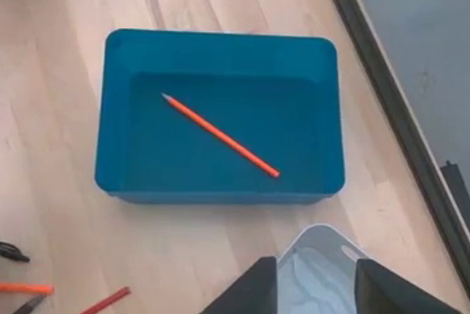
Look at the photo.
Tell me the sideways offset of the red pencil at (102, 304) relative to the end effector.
Left by 19.2 centimetres
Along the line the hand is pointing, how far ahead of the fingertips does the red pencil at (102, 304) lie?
29.0 centimetres
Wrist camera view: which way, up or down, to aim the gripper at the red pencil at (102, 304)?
Down
